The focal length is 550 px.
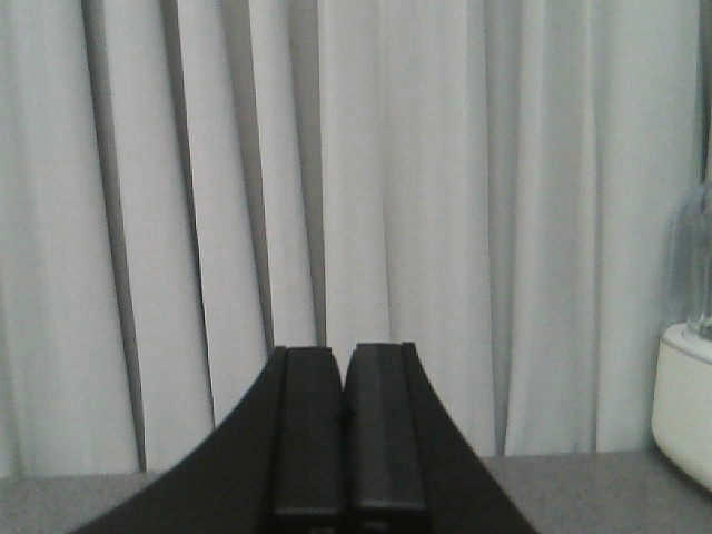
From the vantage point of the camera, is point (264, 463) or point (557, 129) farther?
point (557, 129)

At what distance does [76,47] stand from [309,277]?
0.386 m

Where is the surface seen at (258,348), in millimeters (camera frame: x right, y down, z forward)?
(-104, 131, 698)

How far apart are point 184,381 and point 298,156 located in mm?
318

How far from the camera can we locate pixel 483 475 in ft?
0.244

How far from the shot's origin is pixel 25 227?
69.7 cm

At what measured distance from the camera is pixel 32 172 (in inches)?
26.69

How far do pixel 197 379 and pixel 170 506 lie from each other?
67.4 centimetres

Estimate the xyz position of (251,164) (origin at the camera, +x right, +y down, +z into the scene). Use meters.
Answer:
(-0.111, -0.100, 0.685)

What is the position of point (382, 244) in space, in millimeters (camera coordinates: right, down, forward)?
(52, -1, 694)

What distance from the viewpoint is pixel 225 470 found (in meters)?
0.072

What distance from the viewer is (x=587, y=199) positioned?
0.724 metres

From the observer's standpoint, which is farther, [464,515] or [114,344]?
[114,344]

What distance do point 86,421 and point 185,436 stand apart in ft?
0.424

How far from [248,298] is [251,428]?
61.5cm

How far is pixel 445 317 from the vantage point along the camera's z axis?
0.715 meters

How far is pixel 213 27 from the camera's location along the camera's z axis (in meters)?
0.646

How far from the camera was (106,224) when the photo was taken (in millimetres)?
693

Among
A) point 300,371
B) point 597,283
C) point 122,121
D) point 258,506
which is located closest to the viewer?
point 258,506

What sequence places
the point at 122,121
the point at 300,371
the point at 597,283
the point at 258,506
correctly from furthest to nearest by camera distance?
the point at 597,283, the point at 122,121, the point at 300,371, the point at 258,506

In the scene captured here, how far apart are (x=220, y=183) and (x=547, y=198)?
1.320 feet

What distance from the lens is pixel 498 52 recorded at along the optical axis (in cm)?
68.2

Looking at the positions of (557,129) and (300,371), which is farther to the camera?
(557,129)
